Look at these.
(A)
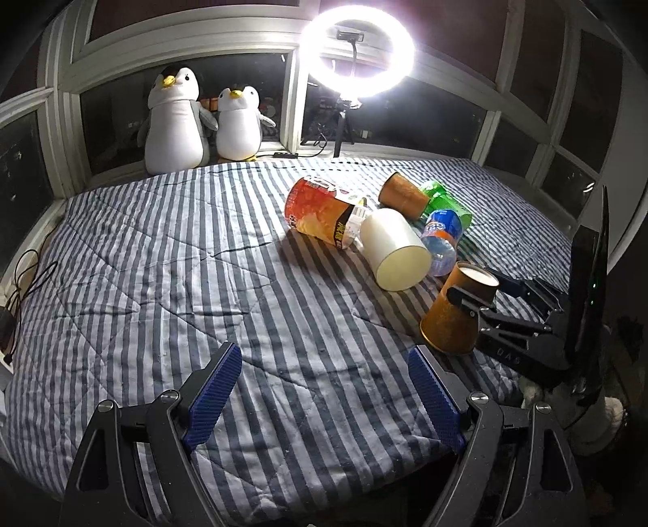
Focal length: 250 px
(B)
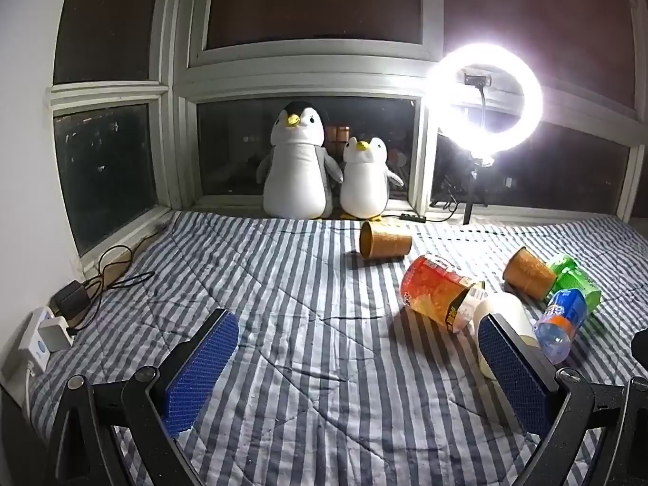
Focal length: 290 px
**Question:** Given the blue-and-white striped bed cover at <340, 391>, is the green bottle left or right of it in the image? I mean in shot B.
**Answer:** Right

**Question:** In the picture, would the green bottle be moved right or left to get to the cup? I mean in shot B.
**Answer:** Left

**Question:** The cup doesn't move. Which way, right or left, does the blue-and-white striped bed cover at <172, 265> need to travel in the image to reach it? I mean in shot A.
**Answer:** Right

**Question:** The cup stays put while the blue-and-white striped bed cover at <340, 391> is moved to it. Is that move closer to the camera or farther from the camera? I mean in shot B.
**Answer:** Farther

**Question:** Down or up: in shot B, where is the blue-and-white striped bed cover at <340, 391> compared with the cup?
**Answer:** Down

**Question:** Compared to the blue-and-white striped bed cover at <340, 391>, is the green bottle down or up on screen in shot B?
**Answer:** Up

